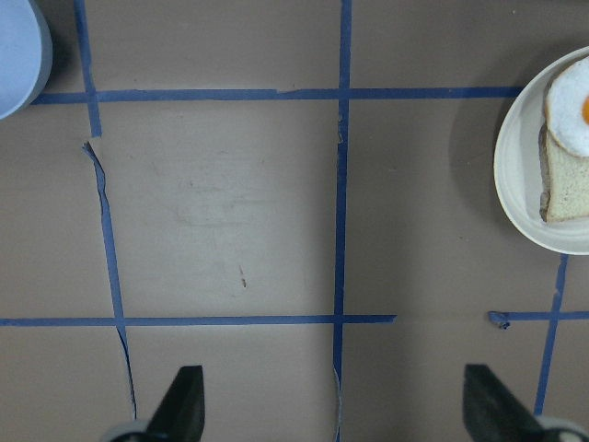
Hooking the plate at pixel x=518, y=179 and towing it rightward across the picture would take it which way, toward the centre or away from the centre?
Away from the centre.
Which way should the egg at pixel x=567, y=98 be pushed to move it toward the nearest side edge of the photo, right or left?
Right.
